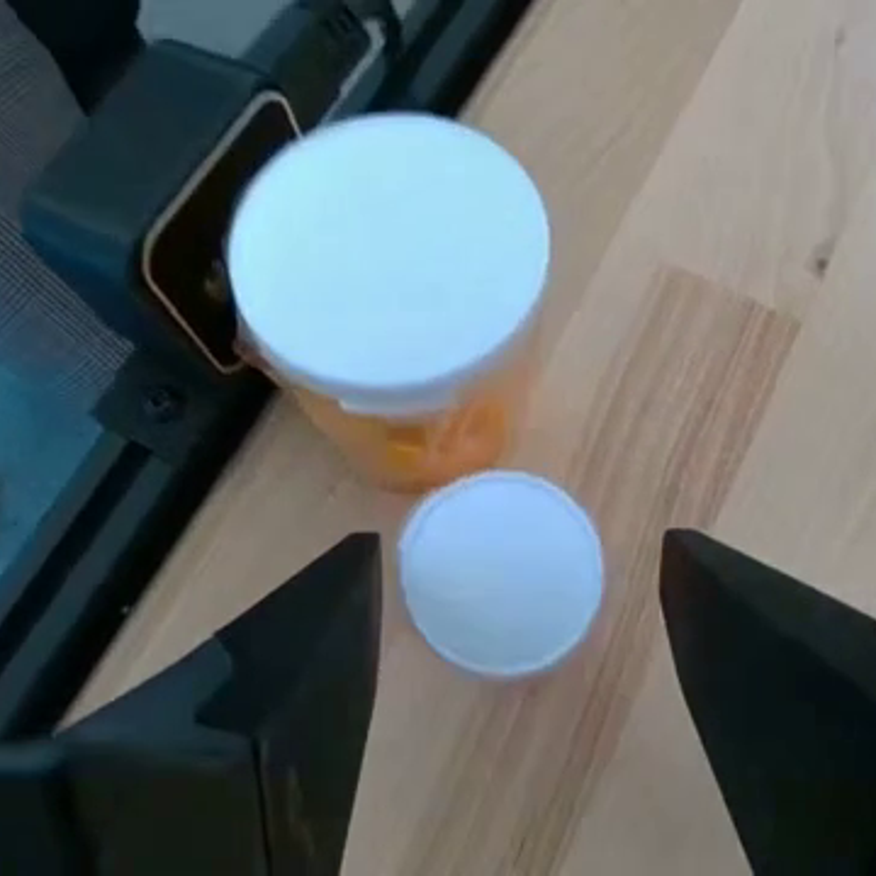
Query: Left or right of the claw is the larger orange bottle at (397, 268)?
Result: Left, that's it.
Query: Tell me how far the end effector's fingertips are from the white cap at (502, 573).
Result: 0.5in away.
